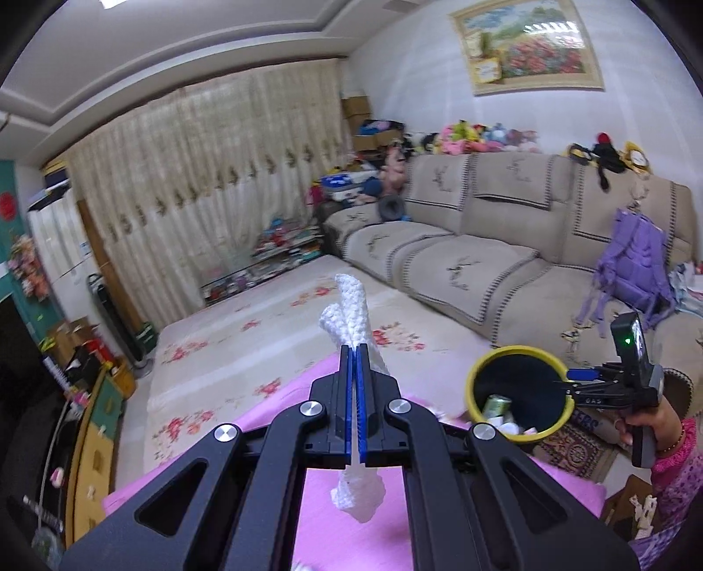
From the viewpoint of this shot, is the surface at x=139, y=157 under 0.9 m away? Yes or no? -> no
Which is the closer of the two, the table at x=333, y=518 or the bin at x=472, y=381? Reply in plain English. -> It looks like the table is nearer.
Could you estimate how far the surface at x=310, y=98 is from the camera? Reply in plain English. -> Somewhere near 2.27 m.
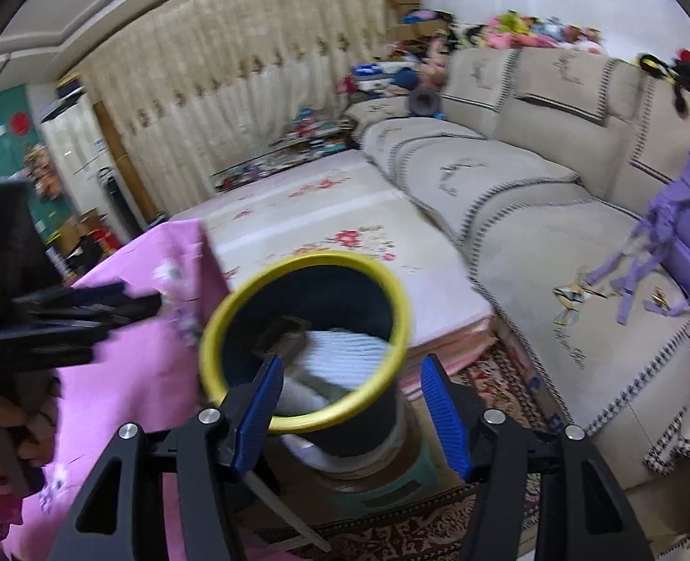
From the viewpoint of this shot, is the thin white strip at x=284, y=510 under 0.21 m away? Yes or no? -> no
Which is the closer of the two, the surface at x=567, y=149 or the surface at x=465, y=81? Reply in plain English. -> It looks like the surface at x=567, y=149 is nearer.
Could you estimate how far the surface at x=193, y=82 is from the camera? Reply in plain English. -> Somewhere near 1.93 m.
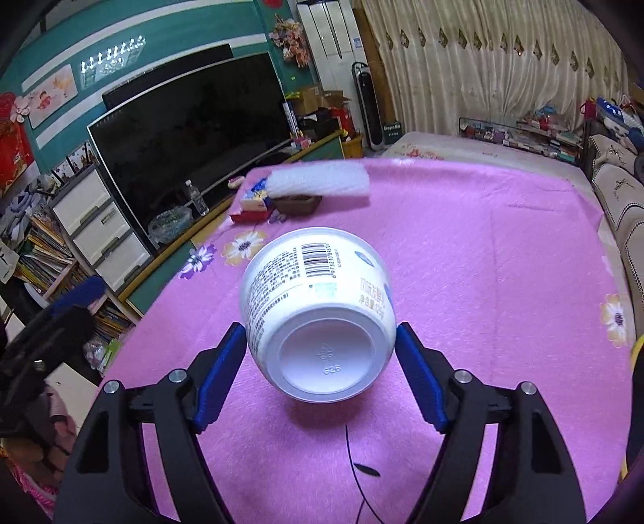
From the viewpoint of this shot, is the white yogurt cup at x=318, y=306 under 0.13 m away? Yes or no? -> yes
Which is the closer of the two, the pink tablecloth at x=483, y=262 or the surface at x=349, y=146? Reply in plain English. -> It looks like the pink tablecloth at x=483, y=262 is nearer.
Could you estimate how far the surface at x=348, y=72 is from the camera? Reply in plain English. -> Somewhere near 1.83 m.
